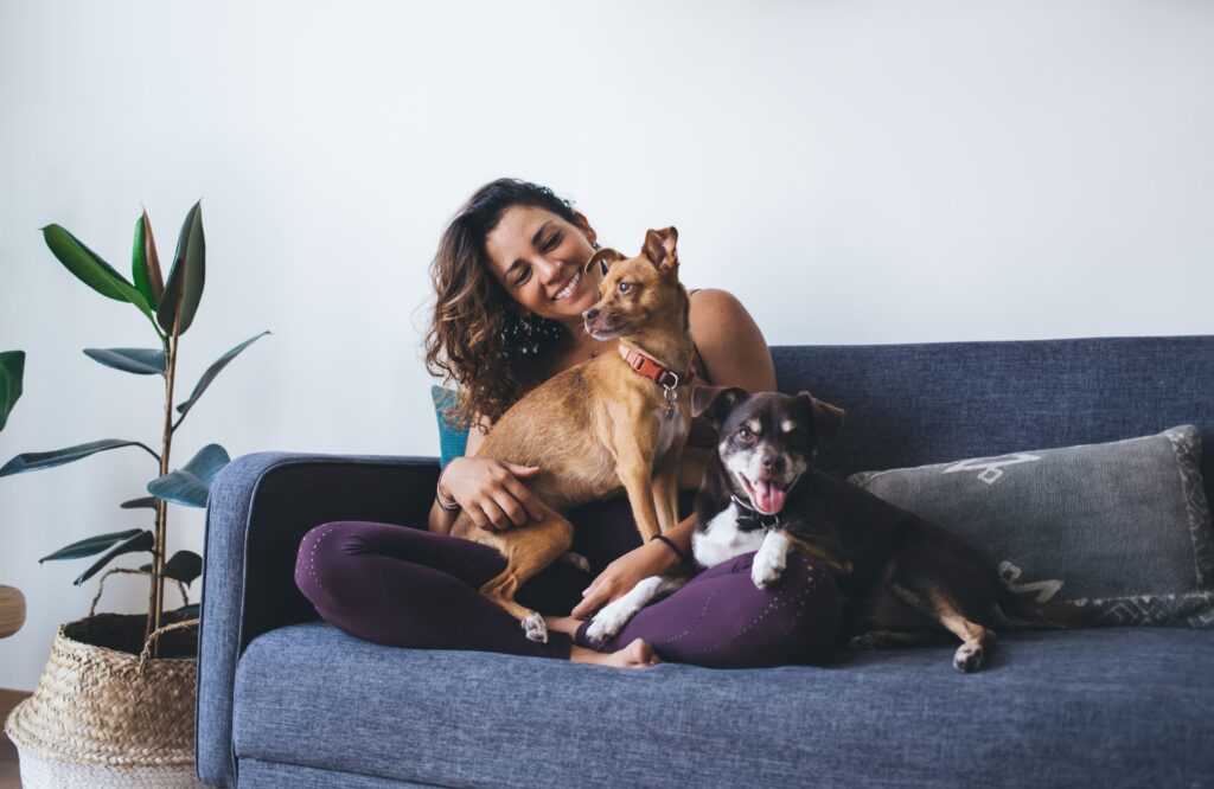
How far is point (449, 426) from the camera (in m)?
2.60
